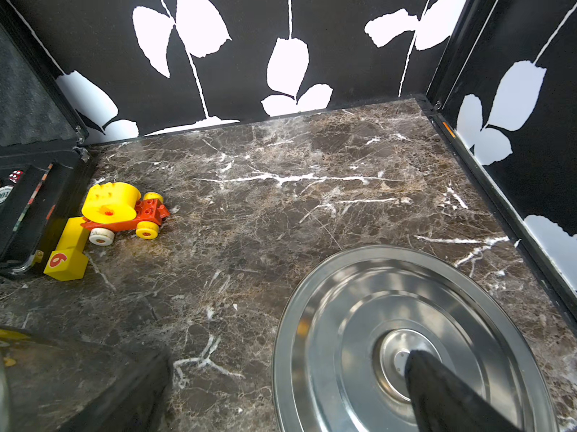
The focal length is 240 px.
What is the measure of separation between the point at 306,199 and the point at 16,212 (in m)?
0.434

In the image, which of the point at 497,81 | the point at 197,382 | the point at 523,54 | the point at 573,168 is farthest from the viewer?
the point at 497,81

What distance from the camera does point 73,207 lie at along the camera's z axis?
0.368 metres

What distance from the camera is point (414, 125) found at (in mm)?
443

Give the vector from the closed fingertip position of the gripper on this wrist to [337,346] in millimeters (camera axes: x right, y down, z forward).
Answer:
(51, 74, 156)

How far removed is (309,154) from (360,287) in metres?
0.224

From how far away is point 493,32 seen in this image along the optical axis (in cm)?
40.0

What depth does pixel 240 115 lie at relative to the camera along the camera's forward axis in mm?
498

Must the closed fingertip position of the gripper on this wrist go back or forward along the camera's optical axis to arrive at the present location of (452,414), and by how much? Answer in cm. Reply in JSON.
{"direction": "back", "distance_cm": 2.7}

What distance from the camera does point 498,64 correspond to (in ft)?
1.308

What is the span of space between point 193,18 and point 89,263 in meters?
0.363

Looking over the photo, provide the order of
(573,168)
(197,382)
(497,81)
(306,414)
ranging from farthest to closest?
(497,81)
(573,168)
(197,382)
(306,414)

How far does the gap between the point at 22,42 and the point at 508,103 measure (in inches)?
27.52

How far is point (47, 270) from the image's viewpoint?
0.962 feet

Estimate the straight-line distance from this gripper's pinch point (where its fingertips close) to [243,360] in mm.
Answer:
196

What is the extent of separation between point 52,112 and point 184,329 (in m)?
0.377

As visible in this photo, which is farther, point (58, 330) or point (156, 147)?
point (156, 147)

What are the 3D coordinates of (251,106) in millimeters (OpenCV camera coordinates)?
(-75, -202, 486)

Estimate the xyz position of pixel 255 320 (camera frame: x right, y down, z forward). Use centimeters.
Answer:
(-3.9, 11.5, 28.0)

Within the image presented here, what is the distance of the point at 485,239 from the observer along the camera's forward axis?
32.1 cm

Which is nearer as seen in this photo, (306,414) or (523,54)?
(306,414)

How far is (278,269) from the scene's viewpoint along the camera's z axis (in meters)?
0.312

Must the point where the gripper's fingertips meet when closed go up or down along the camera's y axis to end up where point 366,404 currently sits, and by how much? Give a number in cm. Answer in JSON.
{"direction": "down", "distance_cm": 11.1}

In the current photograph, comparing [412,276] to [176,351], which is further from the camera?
[412,276]

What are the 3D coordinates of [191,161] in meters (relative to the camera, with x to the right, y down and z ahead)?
(-0.169, -0.088, 0.421)

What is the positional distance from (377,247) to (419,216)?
81mm

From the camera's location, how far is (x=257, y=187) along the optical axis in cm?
38.5
